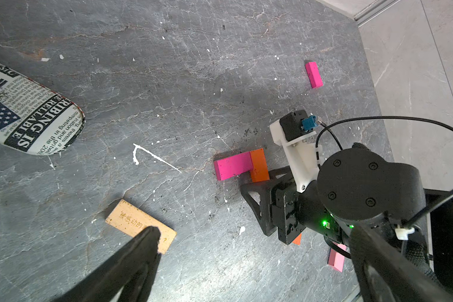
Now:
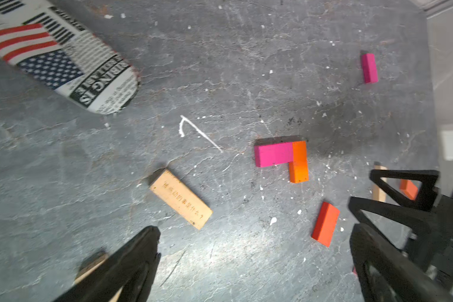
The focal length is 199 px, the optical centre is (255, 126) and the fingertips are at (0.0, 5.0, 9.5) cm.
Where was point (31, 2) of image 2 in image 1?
out of view
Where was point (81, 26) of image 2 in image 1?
[14, 72]
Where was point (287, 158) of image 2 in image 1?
[247, 167]
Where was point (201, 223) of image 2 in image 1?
[165, 246]
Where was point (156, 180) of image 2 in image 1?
[112, 212]
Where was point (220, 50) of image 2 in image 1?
[167, 76]
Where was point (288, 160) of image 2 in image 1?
[249, 169]
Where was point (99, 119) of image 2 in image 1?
[43, 161]
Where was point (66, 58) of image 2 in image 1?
out of view
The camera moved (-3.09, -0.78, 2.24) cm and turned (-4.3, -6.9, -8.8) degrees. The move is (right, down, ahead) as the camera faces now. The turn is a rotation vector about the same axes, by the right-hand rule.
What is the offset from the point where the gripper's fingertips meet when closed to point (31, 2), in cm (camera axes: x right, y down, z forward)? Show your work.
In image 1: out of view, so can't triangulate
Depth ≈ 16.9 cm
Right of the camera ≈ -19.1 cm
Down from the camera ≈ -9.9 cm
From the fingertips = (right, down, depth) - fingertips = (-19.1, -9.9, 16.9) - (0.0, 5.0, 9.5) = (-19.1, -14.9, 7.4) cm
Is that point where the fingertips would close? no
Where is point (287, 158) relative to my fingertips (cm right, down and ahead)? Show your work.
In image 1: (247, 167)
Lens distortion: small
Without the rotation = (247, 167) rotated by (4.3, 6.9, 8.8) degrees = (266, 152)
Disparity in x = 266 - 287 = -21 px
Pixels from centre = 266 - 255 = 11 px
Depth = (focal length · move right - pixels from centre · move ahead) / disparity = (199 · (-3.09) - 11 · 2.24) / (-21) = (-614.91 - 24.64) / (-21) = -639.55 / (-21) = 30.5 cm
Right of the camera ≈ 4.9 cm
Down from the camera ≈ 4.5 cm
From the fingertips = (right, down, depth) - fingertips = (4.9, 4.5, 30.5) - (0.0, 5.0, 9.5) = (4.9, -0.5, 21.0) cm
Is that point where the fingertips would close? no
